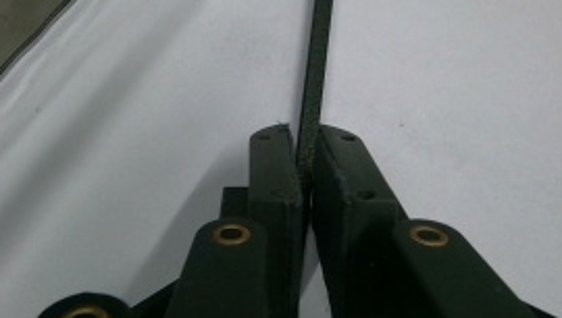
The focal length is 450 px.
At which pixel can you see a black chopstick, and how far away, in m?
(323, 11), 0.134 m

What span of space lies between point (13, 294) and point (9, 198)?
0.022 metres

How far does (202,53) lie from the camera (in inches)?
4.94

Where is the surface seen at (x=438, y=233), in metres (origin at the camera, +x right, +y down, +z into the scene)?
(0.024, 0.011, 0.072)

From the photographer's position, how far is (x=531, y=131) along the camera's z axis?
0.417 ft

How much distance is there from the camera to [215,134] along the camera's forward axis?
0.117 meters

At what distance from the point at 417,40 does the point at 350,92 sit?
0.094ft

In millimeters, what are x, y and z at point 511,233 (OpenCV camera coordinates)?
(57, 18, 115)

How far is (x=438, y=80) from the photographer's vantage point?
13.0 centimetres

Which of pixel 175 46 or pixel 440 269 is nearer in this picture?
pixel 440 269

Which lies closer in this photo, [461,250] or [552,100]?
[461,250]

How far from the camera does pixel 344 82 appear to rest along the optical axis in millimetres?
127

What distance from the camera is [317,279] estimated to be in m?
0.090

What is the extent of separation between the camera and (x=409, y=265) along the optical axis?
0.065 meters

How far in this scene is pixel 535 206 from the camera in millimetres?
119

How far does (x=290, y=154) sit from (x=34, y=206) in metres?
0.063

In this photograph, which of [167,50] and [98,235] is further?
[167,50]

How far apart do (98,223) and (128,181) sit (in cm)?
1.2
